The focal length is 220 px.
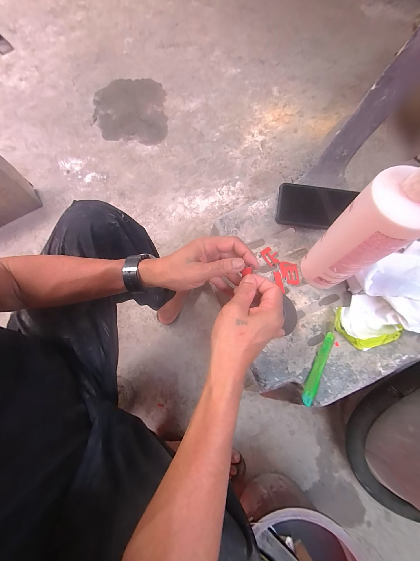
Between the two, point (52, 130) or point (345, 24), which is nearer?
point (52, 130)

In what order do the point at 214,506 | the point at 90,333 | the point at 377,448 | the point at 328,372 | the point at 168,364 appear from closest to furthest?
the point at 214,506
the point at 328,372
the point at 90,333
the point at 377,448
the point at 168,364

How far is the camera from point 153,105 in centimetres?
110.6

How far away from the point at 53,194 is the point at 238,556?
119.7cm

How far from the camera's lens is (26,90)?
3.743 feet

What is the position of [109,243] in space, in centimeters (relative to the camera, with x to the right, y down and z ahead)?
(-17.3, -6.4, 37.2)

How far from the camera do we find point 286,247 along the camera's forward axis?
1.442 ft

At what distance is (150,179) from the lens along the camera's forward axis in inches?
38.33

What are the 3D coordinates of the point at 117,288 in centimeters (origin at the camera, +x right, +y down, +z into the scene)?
(-13.6, 1.2, 31.8)

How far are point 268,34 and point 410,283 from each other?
1665mm

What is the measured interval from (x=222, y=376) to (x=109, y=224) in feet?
0.982

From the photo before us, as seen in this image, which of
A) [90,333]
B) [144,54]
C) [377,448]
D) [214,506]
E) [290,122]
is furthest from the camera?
[144,54]

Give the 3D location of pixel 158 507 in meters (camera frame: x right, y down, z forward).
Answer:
(-0.047, 0.207, 0.197)

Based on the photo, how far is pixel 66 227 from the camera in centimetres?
34.8

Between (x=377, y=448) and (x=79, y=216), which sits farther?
(x=377, y=448)

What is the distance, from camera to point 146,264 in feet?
0.992

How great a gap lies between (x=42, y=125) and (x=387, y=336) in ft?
5.464

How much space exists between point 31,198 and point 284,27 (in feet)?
5.430

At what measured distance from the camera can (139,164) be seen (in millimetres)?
995

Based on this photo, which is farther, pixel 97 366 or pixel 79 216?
pixel 97 366

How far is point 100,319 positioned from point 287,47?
5.620 ft

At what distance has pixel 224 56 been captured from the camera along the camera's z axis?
1.198 m

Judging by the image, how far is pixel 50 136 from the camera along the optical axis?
103.9cm
